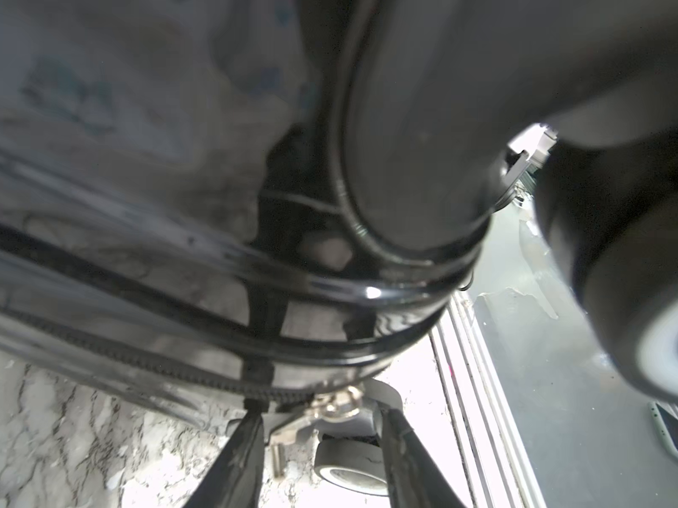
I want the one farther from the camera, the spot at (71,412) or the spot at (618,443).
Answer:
The spot at (618,443)
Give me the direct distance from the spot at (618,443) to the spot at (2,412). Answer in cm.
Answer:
64.9 cm
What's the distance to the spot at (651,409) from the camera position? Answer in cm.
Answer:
51.4 cm
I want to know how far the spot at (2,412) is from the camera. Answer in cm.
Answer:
14.1 cm
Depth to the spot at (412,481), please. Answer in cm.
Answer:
6.3 cm
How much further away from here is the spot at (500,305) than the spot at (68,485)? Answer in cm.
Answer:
32.9 cm
